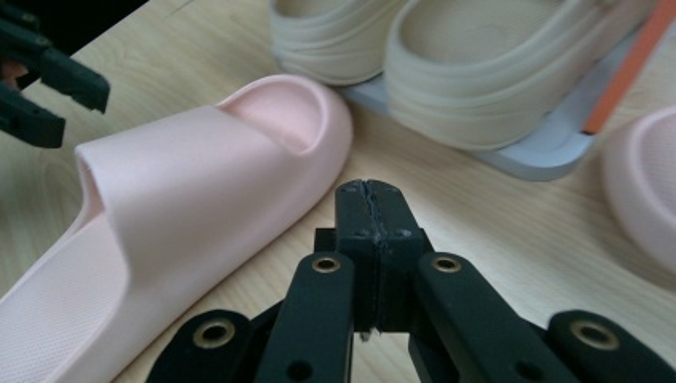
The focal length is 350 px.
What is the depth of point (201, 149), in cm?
16.8
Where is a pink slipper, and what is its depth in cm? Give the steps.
Pixel: (203, 179)
Endpoints: (88, 144), (211, 287)
Size in pixels = sqrt((211 - 88)^2 + (287 - 144)^2) = 189 px
True size: about 9.1 cm
Distance = focal length * true size / size in pixels = 350 * 9.1 / 189 = 16.9 cm
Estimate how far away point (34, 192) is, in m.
0.29
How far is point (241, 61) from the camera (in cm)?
30.9
